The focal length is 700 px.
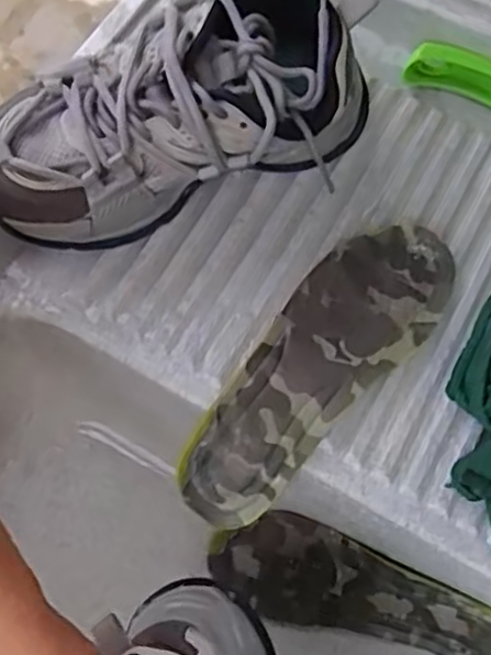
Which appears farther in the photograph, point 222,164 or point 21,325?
point 21,325

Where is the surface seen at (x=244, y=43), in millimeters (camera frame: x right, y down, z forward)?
(0, -149, 369)

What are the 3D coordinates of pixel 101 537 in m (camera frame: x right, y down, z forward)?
(-0.107, 0.158, 0.535)

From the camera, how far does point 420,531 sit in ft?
1.30

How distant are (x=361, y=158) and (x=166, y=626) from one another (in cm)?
32.0

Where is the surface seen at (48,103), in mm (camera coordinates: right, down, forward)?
(-106, -121, 388)

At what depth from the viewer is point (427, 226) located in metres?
0.45

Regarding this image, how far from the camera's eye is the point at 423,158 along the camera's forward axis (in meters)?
0.48

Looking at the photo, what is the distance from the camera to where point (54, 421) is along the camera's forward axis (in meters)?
0.54

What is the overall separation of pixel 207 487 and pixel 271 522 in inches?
4.90

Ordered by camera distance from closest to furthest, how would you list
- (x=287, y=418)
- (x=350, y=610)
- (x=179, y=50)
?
(x=179, y=50) < (x=287, y=418) < (x=350, y=610)

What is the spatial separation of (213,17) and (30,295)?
19.4 centimetres

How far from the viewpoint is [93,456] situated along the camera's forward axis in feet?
1.77

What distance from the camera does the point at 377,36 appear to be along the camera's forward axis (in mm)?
508

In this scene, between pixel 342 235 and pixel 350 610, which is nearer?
pixel 342 235

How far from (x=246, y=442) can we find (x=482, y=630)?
212mm

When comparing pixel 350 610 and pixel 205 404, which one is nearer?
pixel 205 404

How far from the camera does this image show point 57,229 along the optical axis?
1.322ft

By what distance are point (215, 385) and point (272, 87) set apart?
0.17m

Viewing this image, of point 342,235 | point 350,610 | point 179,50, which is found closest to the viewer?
point 179,50

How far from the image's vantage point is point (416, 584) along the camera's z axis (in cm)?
46.8

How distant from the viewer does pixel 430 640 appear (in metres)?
0.48

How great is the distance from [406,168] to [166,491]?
0.966ft
